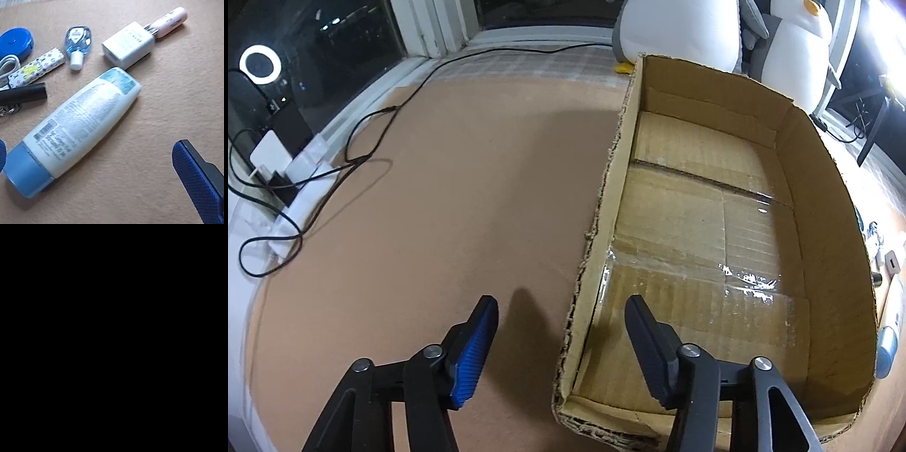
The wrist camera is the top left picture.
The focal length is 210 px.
Would the white charger @ x=129, y=45 go between two walls 2 centimeters apart? Reply YES or NO.

NO.

How wide is the white lotion bottle @ x=81, y=120 where the fingers would close on it?

~4.6 centimeters.

Width across the small sanitizer bottle @ x=77, y=42, please.

~3.0 centimeters.

how big is the white charger @ x=129, y=45 lengthwise

~5.5 centimeters.

How far apart, point to point, are the pink tube @ x=170, y=19 and the small sanitizer bottle @ x=77, y=42?

~11.7 centimeters.

